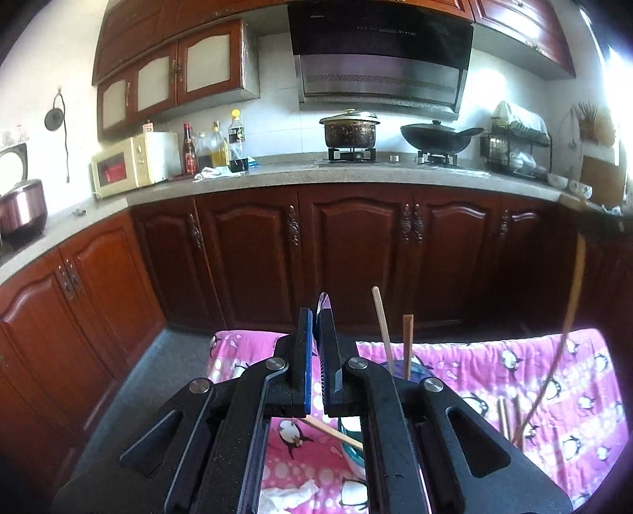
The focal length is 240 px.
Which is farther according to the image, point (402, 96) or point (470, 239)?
point (402, 96)

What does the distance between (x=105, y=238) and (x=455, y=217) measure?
1381 mm

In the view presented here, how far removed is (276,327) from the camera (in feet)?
3.544

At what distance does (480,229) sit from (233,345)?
92.1 centimetres

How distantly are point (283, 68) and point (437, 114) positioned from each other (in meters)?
0.885

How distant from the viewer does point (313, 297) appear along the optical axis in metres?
0.986

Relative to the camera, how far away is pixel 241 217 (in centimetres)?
85.5

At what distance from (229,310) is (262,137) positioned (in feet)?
3.091

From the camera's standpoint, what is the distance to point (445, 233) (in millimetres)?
810

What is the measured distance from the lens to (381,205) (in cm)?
79.5

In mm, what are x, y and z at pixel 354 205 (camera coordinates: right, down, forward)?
(141, -179, 804)

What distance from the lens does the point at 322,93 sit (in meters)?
1.052

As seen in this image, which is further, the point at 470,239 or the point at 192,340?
the point at 192,340

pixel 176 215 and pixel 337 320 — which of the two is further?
pixel 337 320

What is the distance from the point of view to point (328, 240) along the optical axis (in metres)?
0.870

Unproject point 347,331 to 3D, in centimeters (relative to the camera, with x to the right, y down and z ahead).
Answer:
(15.8, 32.6, 105.8)

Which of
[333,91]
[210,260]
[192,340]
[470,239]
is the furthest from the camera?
[192,340]

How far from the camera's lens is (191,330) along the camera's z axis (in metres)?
1.167

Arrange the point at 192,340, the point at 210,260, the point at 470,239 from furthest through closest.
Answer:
the point at 192,340 > the point at 210,260 > the point at 470,239

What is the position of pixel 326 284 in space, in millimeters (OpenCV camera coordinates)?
(55, 99, 953)

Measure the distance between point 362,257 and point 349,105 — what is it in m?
0.844

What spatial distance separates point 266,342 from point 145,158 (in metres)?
1.149

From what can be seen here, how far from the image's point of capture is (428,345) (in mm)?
359
